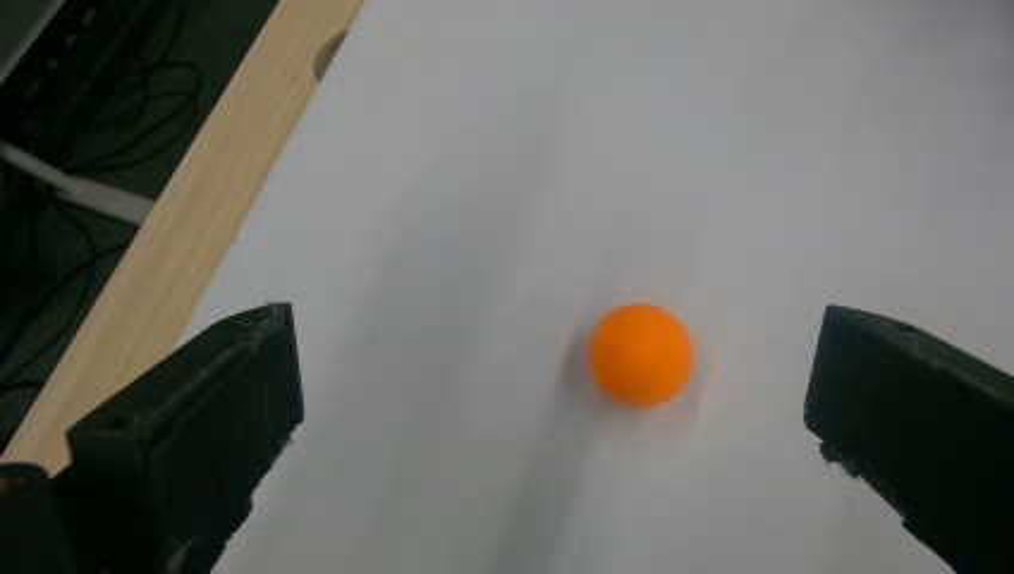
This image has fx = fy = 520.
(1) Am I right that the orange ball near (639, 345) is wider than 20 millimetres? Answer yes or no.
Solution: Yes.
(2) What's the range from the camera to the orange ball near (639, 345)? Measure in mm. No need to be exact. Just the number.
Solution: 193
